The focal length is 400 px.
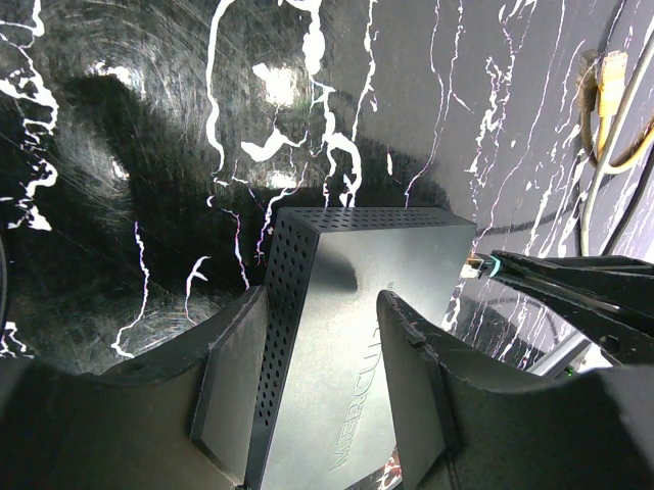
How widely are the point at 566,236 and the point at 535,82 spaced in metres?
0.19

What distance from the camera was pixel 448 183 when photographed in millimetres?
205

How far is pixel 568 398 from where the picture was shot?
0.04 metres

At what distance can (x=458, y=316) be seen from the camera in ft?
0.92

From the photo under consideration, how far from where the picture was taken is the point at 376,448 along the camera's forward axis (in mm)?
226

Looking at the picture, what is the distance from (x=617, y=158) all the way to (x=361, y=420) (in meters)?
0.34

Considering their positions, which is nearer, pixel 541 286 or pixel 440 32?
pixel 440 32

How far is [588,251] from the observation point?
40.6 centimetres

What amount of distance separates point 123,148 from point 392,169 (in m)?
0.11

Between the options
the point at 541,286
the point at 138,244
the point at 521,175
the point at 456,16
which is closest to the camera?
the point at 138,244

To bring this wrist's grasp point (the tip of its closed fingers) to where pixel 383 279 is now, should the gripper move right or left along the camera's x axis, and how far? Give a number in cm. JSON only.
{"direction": "right", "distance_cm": 2.4}

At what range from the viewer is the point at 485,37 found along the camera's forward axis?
176mm

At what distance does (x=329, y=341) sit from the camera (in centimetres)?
15.5

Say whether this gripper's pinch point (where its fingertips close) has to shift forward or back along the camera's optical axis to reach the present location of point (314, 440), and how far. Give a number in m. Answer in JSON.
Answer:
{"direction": "forward", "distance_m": 0.029}

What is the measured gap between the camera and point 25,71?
8.6 cm

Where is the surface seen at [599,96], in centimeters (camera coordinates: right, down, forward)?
(18.4, -10.4, 26.8)

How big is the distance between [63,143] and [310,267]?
0.249ft

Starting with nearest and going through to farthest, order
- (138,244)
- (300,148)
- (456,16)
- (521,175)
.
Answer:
(138,244)
(300,148)
(456,16)
(521,175)

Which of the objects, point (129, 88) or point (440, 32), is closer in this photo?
point (129, 88)

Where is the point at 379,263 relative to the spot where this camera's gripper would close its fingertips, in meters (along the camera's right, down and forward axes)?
(0.022, -0.013, 0.005)

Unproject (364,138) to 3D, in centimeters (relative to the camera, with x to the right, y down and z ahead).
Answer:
(1.4, -4.3, 15.6)

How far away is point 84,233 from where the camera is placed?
0.351ft

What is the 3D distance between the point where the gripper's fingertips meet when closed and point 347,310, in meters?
0.01

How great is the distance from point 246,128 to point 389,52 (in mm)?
64

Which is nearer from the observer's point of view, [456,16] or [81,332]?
[81,332]

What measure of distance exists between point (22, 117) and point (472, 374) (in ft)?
0.36

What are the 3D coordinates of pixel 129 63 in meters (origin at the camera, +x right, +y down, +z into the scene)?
(-0.049, -0.046, 0.097)
